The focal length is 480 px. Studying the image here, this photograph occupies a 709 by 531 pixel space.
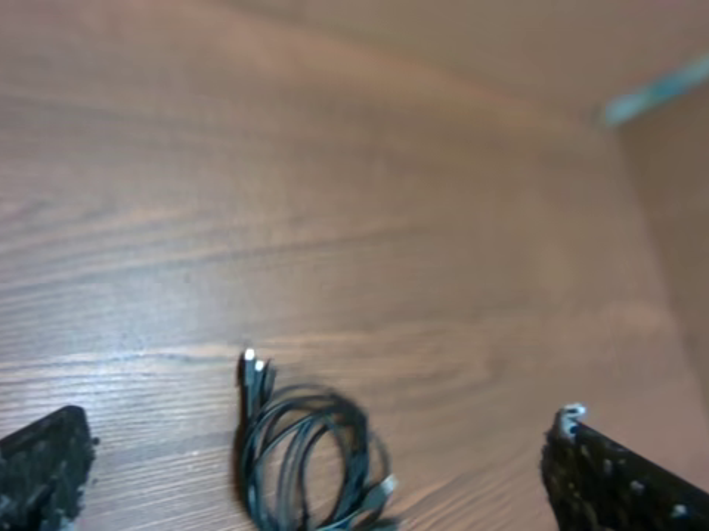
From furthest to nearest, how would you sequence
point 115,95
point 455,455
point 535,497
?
point 535,497
point 455,455
point 115,95

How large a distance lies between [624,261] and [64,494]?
937mm

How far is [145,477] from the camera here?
13.48 inches

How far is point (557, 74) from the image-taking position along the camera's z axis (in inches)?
31.73

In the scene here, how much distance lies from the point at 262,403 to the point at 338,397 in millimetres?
81

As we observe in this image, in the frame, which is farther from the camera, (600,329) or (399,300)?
(600,329)

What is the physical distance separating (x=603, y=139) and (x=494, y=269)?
0.50m

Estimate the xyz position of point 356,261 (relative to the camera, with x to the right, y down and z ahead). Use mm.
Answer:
(1, -4, 516)

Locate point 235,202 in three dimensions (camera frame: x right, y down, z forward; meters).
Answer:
(-0.114, -0.060, 0.451)

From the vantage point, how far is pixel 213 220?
43.2 cm

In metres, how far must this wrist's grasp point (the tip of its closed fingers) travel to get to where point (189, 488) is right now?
0.32

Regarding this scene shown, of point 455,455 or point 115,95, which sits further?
point 455,455

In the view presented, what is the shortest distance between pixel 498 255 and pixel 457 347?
16.2 cm

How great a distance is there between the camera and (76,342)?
34.0 cm

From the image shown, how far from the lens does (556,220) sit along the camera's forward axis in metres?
0.77

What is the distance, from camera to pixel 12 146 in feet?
1.15

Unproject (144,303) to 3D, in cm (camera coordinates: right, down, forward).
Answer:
(-17.0, 3.0, 37.7)

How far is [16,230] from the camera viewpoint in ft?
1.11

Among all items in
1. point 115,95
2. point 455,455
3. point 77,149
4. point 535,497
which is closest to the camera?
point 77,149

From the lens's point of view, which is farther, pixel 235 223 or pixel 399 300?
pixel 399 300

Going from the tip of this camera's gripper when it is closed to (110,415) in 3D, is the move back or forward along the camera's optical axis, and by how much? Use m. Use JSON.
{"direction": "forward", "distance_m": 0.245}

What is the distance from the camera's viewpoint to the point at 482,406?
0.56 meters

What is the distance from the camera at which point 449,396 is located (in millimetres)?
538

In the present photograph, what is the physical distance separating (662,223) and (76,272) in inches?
39.01

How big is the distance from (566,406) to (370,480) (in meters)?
0.33

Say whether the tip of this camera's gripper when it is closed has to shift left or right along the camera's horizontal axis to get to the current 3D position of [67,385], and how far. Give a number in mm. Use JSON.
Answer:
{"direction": "left", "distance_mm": 199}

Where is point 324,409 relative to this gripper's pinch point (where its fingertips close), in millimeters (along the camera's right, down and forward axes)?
(-22, 100, 349)
